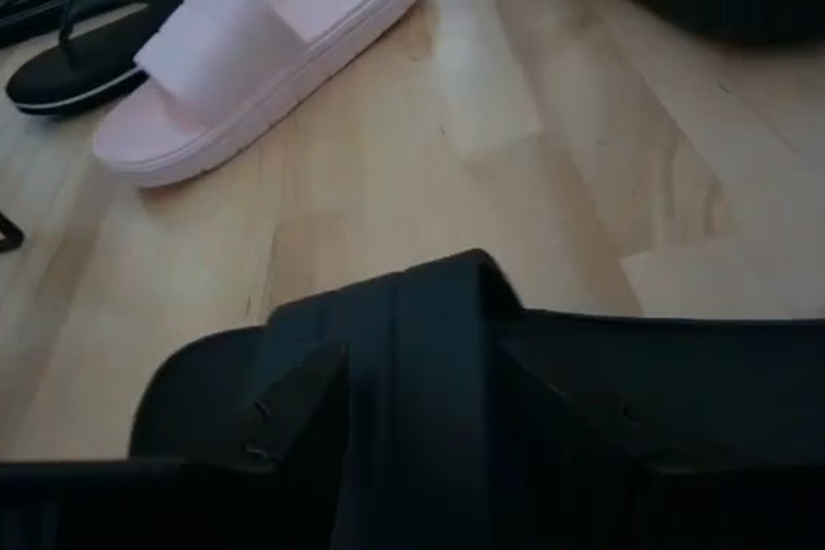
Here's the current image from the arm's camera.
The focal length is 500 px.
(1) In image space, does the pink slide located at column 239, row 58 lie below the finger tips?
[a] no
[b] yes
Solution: a
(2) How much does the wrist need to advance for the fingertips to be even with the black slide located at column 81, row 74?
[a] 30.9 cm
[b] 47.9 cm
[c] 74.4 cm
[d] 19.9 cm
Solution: a
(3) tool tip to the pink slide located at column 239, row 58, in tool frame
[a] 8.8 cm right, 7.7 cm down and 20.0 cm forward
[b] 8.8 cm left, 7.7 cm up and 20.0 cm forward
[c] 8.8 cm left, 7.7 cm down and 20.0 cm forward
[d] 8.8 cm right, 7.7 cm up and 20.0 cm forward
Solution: b
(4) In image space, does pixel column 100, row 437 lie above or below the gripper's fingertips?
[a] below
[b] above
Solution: a
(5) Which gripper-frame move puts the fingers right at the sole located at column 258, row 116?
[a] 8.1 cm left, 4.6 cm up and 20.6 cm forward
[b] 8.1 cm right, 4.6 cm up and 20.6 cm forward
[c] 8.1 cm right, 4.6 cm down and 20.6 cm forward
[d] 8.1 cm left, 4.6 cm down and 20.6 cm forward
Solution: a
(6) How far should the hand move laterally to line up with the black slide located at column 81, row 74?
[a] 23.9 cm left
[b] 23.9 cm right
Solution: a
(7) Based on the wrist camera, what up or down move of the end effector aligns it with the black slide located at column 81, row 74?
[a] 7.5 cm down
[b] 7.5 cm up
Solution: b
